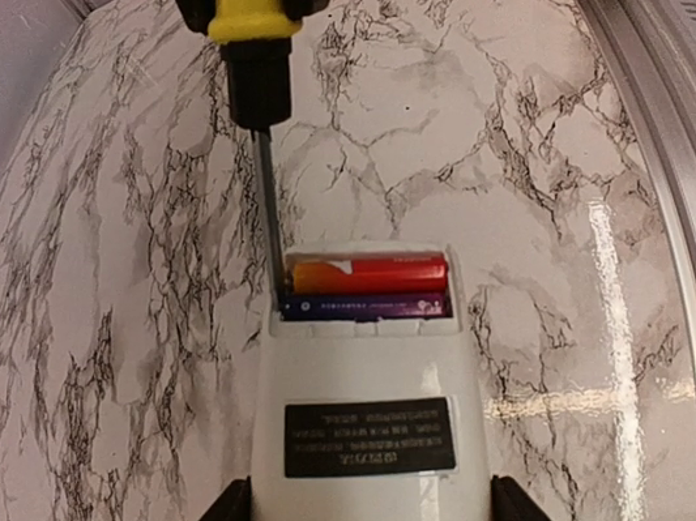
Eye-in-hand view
Operator: Depth-wise, which is further back, point (x=107, y=52) or point (x=538, y=440)?
Robot: Point (x=107, y=52)
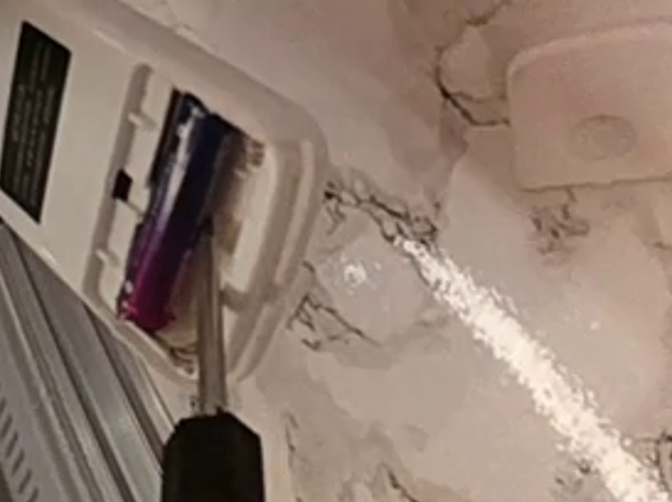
Operator: Depth-wise, which is further back, point (x=318, y=461) or point (x=249, y=358)?
Robot: Point (x=318, y=461)
